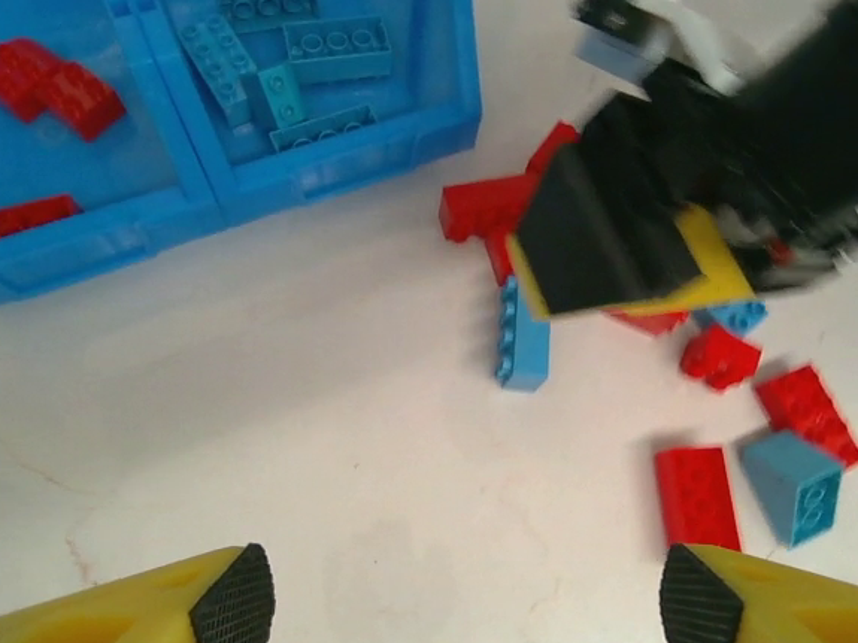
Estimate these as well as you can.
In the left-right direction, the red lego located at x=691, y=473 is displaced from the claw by twelve centimetres to the right.
